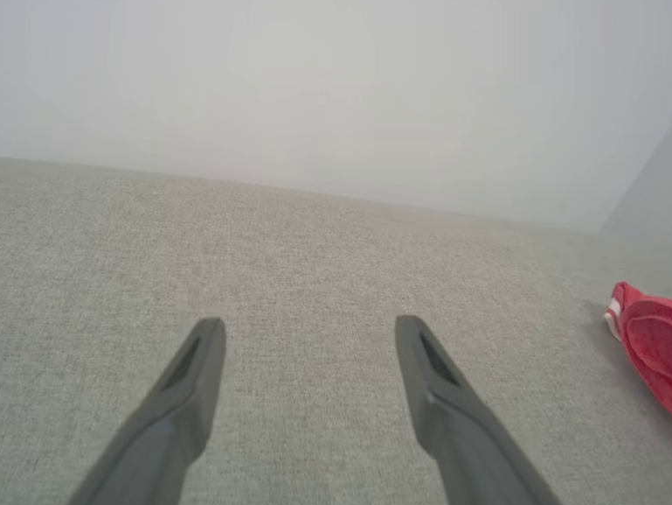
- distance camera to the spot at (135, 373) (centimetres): 19.0
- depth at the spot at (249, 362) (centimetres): 20.9
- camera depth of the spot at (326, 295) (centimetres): 26.6
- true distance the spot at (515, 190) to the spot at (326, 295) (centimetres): 53.1
